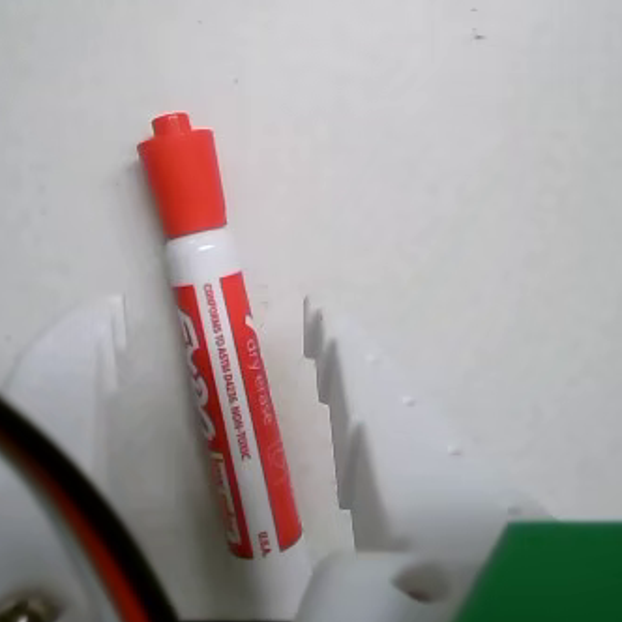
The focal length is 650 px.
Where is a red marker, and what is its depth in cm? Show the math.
Position in the image: (214, 355)
Edge pixels: (169, 112), (268, 552)
Span in pixels = sqrt((268 - 169)**2 + (552 - 112)**2) = 451 px
True span ~ 11.3 cm
Depth = focal length * true span / span in pixels = 650 * 11.3 / 451 = 16.3 cm
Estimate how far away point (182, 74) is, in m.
0.174
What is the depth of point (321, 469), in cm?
17.3
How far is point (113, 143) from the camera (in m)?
0.171
